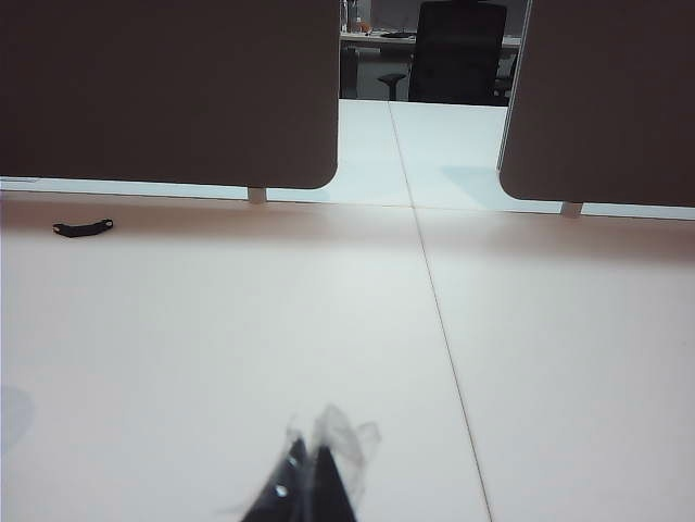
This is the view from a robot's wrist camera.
> Estimate the distance from the camera to pixel (274, 72).
0.524 m
> Estimate the distance from the camera to the small black strap seen at (84, 228).
0.518 m
> Estimate the distance from the camera to pixel (46, 274).
0.444 m
> Estimate the distance from the camera to pixel (519, 114).
0.558 m
> Estimate the distance from the camera to pixel (319, 456).
0.282 m
> Estimate the distance from the camera to pixel (166, 351).
0.357 m
